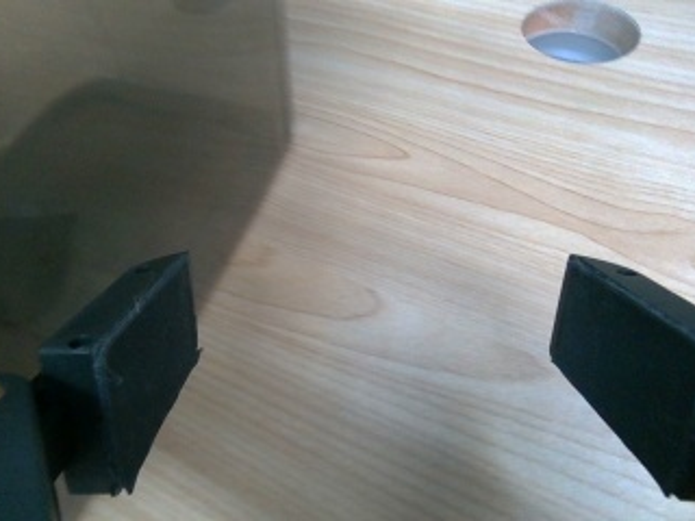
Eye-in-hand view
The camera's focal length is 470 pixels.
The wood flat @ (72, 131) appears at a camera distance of 204 millimeters.
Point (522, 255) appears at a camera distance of 156 millimeters.
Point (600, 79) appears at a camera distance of 199 millimeters.
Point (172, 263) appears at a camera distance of 89 millimeters.
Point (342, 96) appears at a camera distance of 204 millimeters.
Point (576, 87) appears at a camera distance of 197 millimeters.
